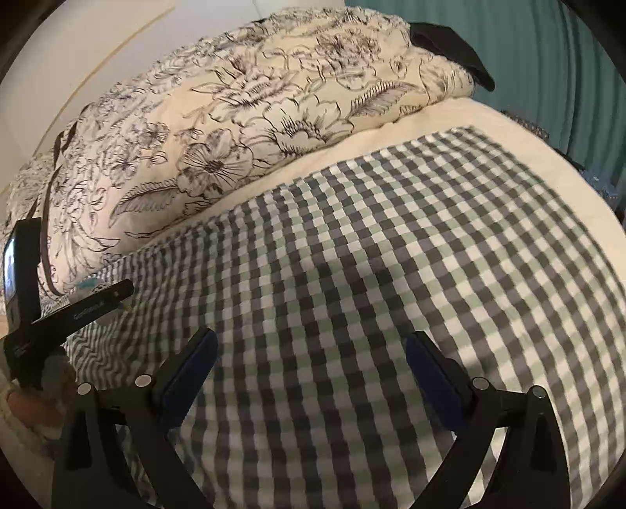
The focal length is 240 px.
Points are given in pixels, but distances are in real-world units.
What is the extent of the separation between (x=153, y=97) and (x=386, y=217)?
1.397ft

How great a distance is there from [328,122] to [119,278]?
37.0 centimetres

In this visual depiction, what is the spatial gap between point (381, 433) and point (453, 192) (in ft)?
0.601

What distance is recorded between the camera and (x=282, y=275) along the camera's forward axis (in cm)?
18.9

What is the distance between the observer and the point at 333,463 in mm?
99

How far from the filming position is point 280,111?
0.844 feet

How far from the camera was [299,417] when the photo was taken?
12.2cm

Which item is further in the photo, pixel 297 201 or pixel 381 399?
pixel 297 201

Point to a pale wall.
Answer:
[97, 51]

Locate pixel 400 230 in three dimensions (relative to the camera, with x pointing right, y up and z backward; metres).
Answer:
(0.065, 0.024, -0.172)

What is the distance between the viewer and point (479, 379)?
0.063m

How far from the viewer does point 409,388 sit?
0.370ft

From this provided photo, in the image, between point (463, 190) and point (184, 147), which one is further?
point (184, 147)

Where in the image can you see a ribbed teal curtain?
[548,58]

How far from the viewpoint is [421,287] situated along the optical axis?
0.144 metres

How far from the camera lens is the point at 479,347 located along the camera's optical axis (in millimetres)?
107

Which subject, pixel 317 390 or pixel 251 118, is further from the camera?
pixel 251 118

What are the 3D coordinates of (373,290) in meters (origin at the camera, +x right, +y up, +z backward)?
(0.040, -0.018, -0.157)

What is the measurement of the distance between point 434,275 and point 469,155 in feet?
0.457
